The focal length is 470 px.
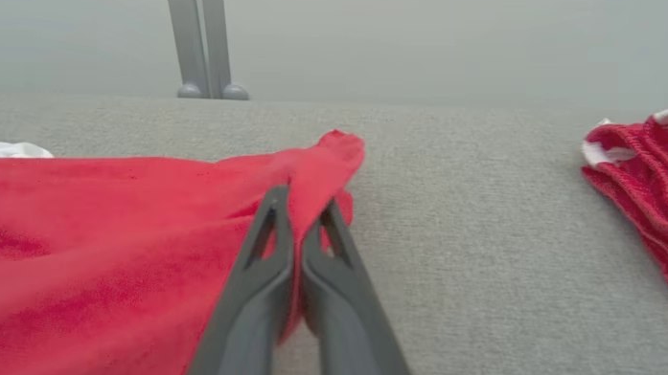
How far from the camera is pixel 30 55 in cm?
66.5

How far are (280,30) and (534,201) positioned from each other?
1.501ft

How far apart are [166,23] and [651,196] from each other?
1.963 feet

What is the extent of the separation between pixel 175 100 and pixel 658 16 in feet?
2.01

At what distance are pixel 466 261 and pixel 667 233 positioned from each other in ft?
0.30

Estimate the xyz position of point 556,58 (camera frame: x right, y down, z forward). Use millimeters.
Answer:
(298, -174, 661)

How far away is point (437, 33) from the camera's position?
0.64 meters

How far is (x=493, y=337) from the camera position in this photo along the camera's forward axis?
0.703 ft

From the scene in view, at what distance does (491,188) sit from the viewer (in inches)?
11.80

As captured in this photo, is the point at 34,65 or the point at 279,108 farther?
the point at 34,65

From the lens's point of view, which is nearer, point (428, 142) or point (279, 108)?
point (428, 142)

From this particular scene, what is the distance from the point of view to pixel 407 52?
657 millimetres

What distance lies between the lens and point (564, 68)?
2.197 ft

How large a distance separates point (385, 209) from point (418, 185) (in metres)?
0.04

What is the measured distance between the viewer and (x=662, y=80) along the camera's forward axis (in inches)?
26.75

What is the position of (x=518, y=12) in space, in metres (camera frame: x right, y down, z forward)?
(0.236, -0.226, 0.624)

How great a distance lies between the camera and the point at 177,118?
358 mm

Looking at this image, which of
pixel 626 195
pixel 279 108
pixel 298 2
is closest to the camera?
pixel 626 195

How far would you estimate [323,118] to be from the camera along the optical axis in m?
0.37

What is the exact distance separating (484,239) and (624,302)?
6.6cm

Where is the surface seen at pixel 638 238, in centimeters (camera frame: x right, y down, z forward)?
(16.2, 2.7, 27.1)

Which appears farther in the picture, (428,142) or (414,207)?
(428,142)

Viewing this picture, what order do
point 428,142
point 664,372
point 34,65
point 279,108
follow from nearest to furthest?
point 664,372
point 428,142
point 279,108
point 34,65
